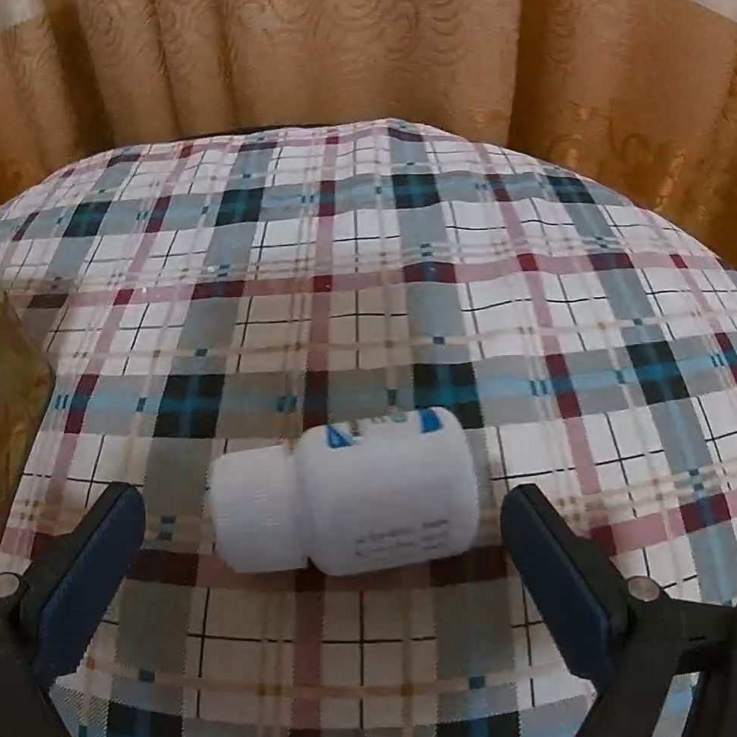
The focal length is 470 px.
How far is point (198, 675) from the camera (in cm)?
9.6
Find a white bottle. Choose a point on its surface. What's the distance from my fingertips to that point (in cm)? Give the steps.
Where the fingertips would meet: pixel (324, 485), depth: about 12.9 cm
White bottle: pixel (360, 496), depth: about 9.1 cm
Forward = object depth - fingertip depth = 9.1 - 12.9 = -3.8 cm
Right of the fingertips: about 0.7 cm
Down from the fingertips: about -0.8 cm
Straight-line distance = sqrt(forward^2 + right^2 + down^2) = sqrt((-3.8)^2 + 0.7^2 + (-0.8)^2) = 3.9 cm
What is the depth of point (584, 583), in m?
0.07
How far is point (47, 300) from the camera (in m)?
0.19
